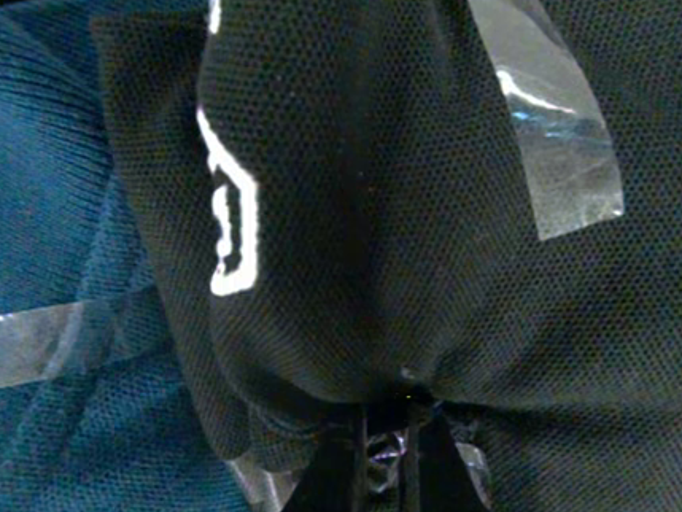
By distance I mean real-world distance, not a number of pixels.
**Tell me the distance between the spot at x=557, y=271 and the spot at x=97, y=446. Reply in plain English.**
Roughly 0.09 m.

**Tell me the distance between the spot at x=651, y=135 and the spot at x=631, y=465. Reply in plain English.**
Roughly 0.06 m.

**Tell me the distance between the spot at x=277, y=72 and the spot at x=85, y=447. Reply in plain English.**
Roughly 0.08 m.

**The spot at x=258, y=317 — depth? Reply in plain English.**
Depth: 0.07 m.

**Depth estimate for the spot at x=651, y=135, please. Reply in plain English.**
0.07 m from the camera.

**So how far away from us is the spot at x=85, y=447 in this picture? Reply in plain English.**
0.10 m or so.

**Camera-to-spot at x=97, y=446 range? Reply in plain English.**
It's 0.10 m away.

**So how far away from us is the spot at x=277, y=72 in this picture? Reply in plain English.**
0.06 m or so.

